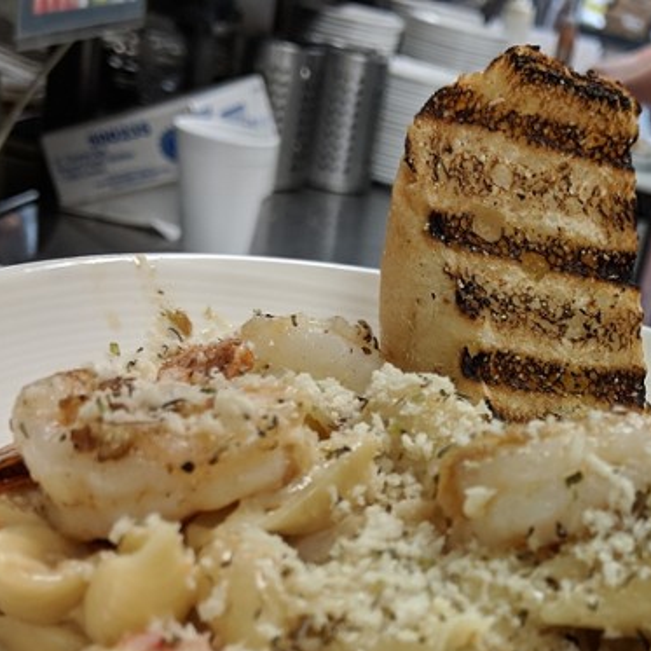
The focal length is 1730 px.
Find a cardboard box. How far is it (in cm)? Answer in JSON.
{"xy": [142, 142], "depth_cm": 146.5}
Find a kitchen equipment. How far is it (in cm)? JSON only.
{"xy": [346, 119], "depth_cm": 172.4}
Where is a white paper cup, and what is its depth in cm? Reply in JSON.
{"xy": [222, 182], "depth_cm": 140.0}
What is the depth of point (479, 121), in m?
0.948
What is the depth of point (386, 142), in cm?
180.2
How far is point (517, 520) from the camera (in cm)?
83.0
